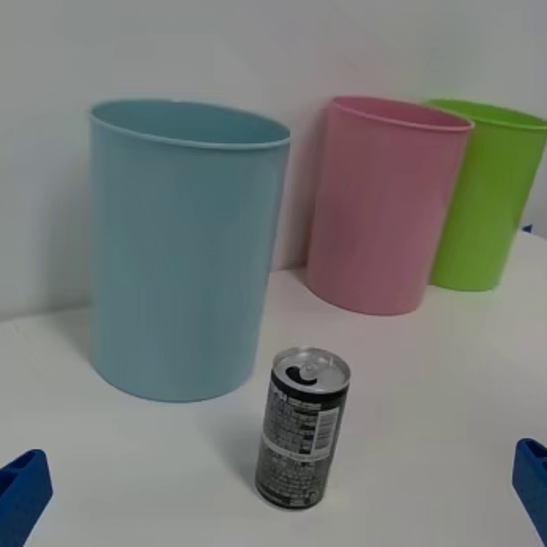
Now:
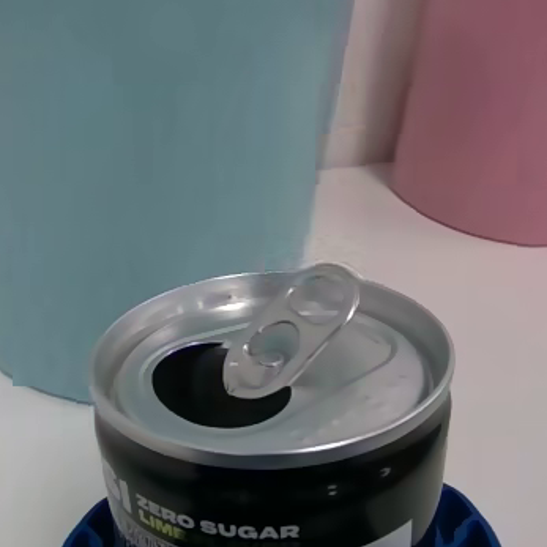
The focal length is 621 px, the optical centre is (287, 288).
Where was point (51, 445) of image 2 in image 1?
[157, 419]
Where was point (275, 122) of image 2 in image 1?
[252, 275]
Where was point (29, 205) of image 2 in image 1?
[154, 314]
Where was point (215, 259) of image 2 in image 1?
[228, 332]
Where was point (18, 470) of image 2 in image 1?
[146, 428]
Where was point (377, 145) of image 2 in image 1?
[297, 257]
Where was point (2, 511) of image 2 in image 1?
[146, 442]
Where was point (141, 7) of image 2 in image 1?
[207, 243]
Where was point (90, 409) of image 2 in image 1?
[169, 404]
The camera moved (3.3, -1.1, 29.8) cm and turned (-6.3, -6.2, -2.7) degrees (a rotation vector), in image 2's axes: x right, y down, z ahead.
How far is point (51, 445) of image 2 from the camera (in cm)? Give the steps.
Same point in image 1: (157, 419)
Lens distortion: small
With the camera's turn undone = (157, 419) rotated by (6.3, 6.2, 2.7) degrees = (223, 343)
Parallax in x = 223 - 51 = 172 px
Pixels from centre = 223 - 287 = -64 px
Depth = (focal length × move right - pixels from centre × move ahead) / parallax = (621 × 3.3 - (-64) × 29.8) / 172 = (2049.3 - (-1907.2)) / 172 = 3956.5 / 172 = 23.0 cm
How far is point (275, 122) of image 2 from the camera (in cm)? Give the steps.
Same point in image 1: (252, 275)
Lens distortion: small
With the camera's turn undone = (252, 275) rotated by (6.3, 6.2, 2.7) degrees = (322, 206)
Parallax in y = 206 - 122 = 84 px
Pixels from centre = 206 - 288 = -82 px
Depth = (focal length × move down - pixels from centre × move ahead) / parallax = (621 × (-1.1) - (-82) × 29.8) / 84 = (-683.1 - (-2443.6)) / 84 = 1760.5 / 84 = 21.0 cm
